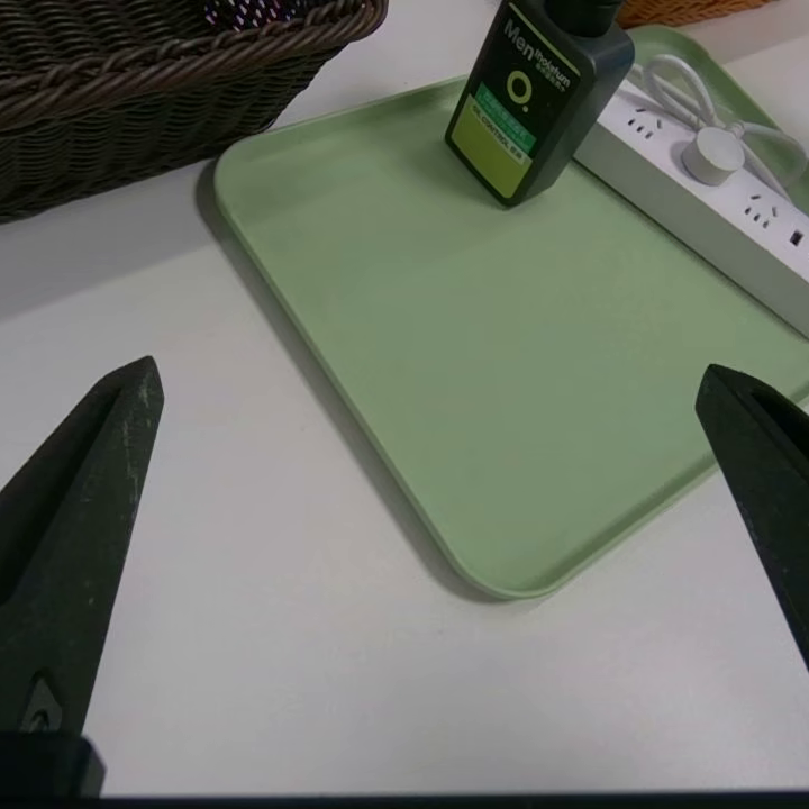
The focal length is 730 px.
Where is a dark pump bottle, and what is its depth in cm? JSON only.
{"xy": [558, 52], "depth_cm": 32.8}
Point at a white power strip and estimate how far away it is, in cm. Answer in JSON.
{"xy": [763, 243], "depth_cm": 40.3}
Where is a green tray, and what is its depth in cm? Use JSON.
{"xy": [518, 329], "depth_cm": 37.6}
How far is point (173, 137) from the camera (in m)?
0.337
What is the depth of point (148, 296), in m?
0.338
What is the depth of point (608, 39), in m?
0.330
